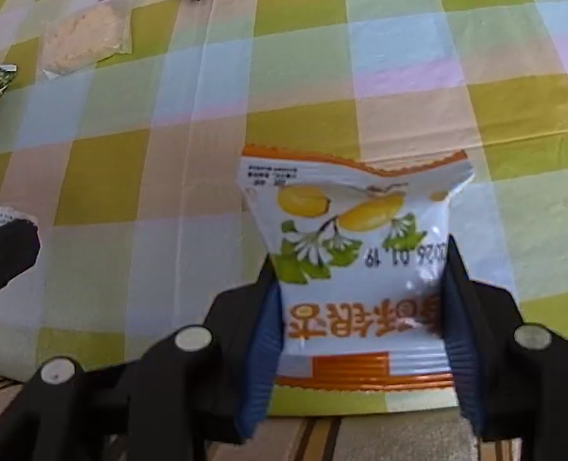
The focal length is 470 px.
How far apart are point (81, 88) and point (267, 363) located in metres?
0.25

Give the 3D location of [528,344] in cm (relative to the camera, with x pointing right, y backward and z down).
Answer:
(4.2, -7.4, 2.2)

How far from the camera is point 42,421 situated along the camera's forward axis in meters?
0.07

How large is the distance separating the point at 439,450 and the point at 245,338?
0.11 meters

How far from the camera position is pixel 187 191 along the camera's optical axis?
22.5 cm

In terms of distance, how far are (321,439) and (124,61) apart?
245mm

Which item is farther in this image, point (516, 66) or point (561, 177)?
point (516, 66)

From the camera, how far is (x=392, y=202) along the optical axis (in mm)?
101

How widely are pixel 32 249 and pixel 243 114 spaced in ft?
0.42

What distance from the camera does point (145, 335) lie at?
0.20 m

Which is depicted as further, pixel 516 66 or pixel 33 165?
pixel 33 165

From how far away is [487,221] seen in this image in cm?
18.3

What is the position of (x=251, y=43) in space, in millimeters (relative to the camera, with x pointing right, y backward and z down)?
(-21, -254, -107)

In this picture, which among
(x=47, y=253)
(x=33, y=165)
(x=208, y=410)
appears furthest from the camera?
(x=33, y=165)

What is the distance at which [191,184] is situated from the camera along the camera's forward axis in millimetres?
226

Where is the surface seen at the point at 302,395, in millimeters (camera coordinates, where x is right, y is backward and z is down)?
(5, -178, 66)

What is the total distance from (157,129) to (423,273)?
0.19 m

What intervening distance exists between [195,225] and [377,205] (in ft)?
0.43

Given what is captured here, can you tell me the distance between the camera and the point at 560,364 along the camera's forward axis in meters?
0.07

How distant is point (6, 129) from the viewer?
28.3 centimetres

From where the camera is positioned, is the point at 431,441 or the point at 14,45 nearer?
the point at 431,441

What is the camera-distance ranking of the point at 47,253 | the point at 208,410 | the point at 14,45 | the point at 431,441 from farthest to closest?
the point at 14,45 > the point at 47,253 > the point at 431,441 > the point at 208,410

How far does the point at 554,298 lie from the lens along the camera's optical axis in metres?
0.16
